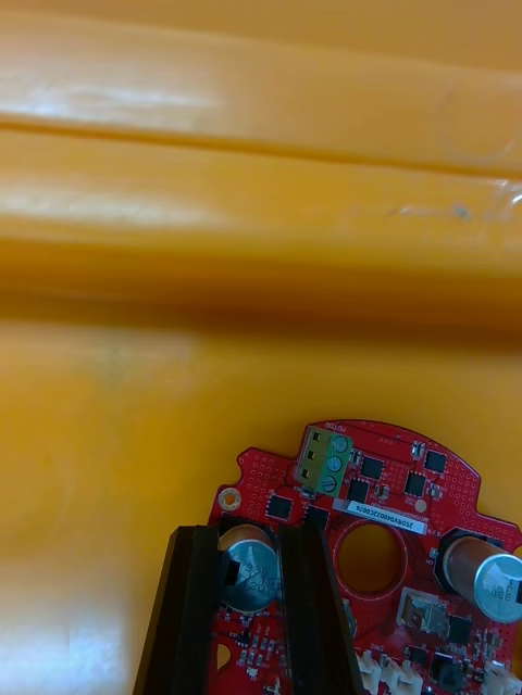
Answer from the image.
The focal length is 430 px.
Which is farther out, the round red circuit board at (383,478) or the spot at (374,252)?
The round red circuit board at (383,478).

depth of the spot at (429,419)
I'd say 0.128 m.

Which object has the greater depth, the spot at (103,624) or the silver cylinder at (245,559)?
The spot at (103,624) is farther.

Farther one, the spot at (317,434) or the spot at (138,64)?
the spot at (317,434)

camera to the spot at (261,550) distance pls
Roughly 0.097 m from the viewpoint.

